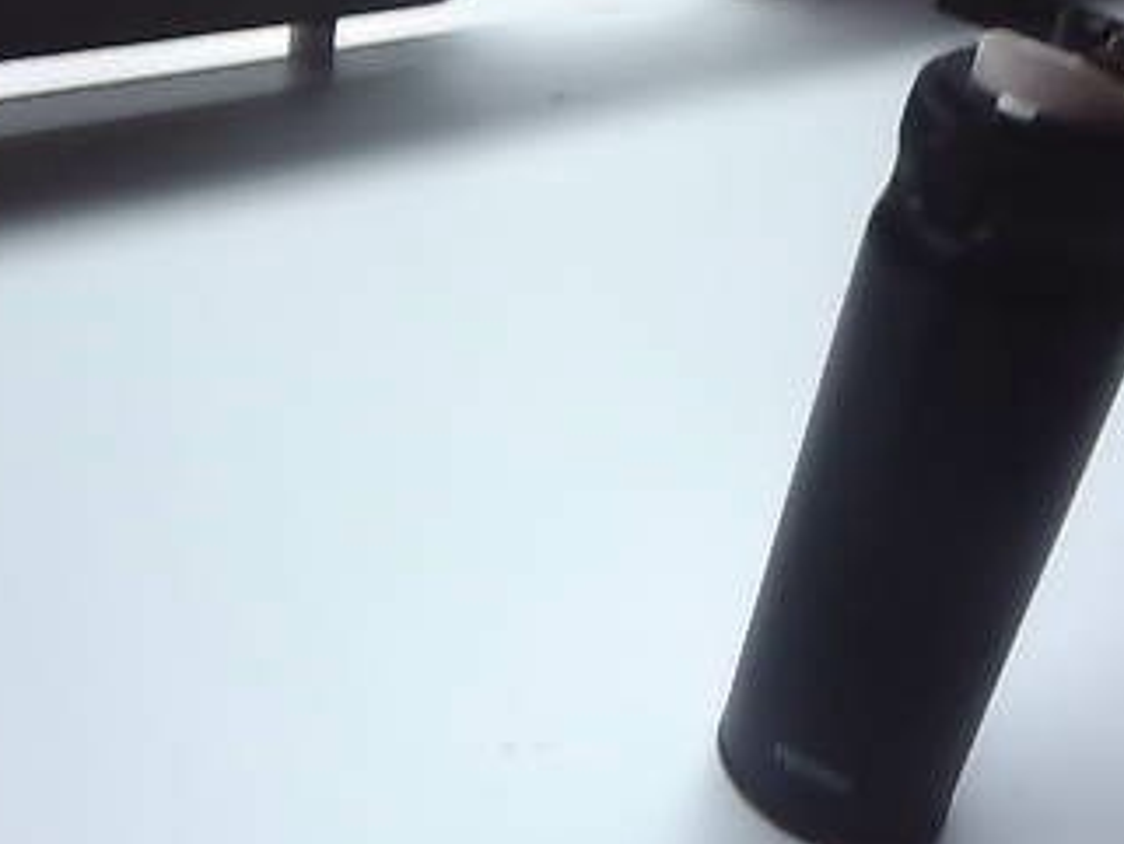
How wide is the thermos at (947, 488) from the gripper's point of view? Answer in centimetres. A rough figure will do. It's about 6 centimetres across.
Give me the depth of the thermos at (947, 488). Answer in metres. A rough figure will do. Maybe 0.36 metres.
